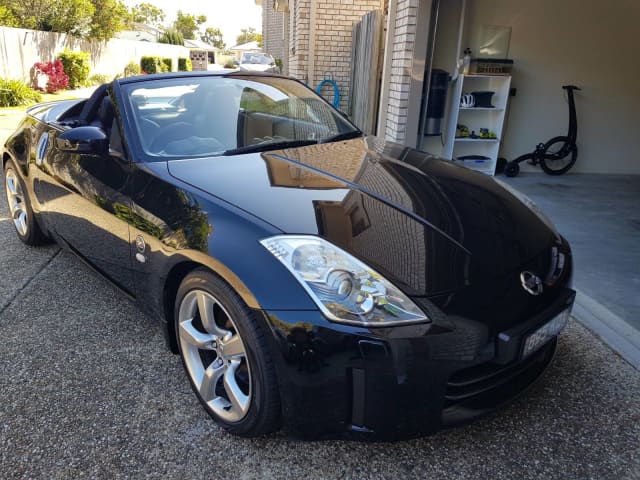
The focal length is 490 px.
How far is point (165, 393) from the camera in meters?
2.24

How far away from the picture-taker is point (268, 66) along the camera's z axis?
20.1 m

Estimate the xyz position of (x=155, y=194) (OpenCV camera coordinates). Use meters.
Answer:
(-0.73, -0.20, 2.18)

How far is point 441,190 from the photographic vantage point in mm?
2283

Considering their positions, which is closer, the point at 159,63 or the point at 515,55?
the point at 515,55

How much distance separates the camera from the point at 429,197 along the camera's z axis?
2178mm

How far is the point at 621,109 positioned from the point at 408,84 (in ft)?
10.7

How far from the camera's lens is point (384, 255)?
1.72 m

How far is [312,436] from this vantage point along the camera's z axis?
5.56 ft

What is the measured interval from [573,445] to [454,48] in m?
5.38

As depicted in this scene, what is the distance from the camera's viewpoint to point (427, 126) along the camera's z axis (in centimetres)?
611

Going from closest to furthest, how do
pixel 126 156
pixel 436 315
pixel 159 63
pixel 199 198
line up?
pixel 436 315 < pixel 199 198 < pixel 126 156 < pixel 159 63

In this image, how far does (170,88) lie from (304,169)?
3.61 feet

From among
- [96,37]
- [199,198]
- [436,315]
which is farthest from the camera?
[96,37]

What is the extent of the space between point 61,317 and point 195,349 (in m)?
1.20

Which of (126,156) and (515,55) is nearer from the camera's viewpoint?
(126,156)

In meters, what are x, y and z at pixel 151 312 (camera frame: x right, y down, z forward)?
(-0.80, 0.35, 2.35)

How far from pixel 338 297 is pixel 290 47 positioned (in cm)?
1176

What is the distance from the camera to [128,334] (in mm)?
2707

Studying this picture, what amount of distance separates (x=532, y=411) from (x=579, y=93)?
18.9 ft

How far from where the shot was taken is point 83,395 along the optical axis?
221 cm

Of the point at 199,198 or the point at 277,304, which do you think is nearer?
the point at 277,304

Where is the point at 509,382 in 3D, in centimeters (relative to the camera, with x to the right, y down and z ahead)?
(71, 54, 186)
